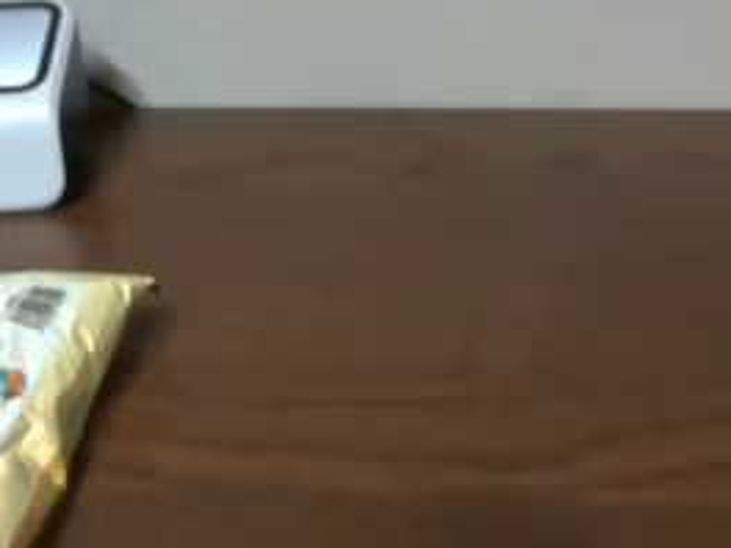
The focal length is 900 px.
measured depth of the spot at pixel x=45, y=62 (cm): 48.0
the spot at pixel x=610, y=73 or the spot at pixel x=341, y=283 nearer camera: spot at pixel x=341, y=283
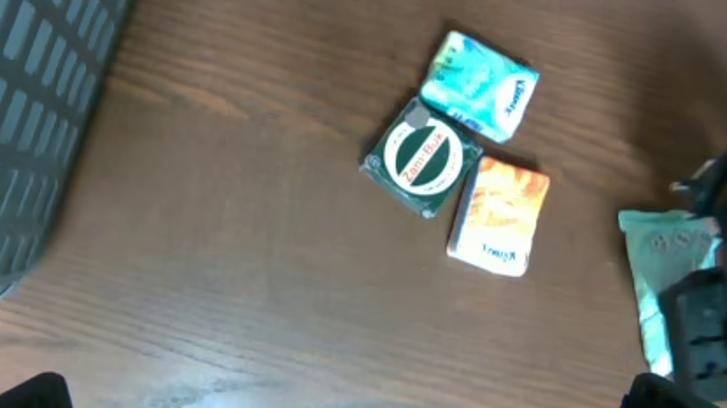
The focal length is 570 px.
measured depth of the spot at pixel x=242, y=321 (cm): 40.4
the spot at pixel x=49, y=98 or the spot at pixel x=275, y=181 nearer camera: spot at pixel x=49, y=98
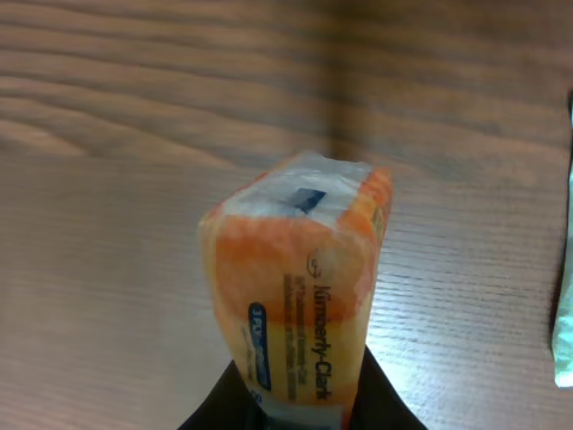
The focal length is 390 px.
measured depth of the spot at pixel x=7, y=214 (cm): 20.6
the spot at pixel x=380, y=56 or the spot at pixel x=106, y=81 nearer camera: spot at pixel x=380, y=56
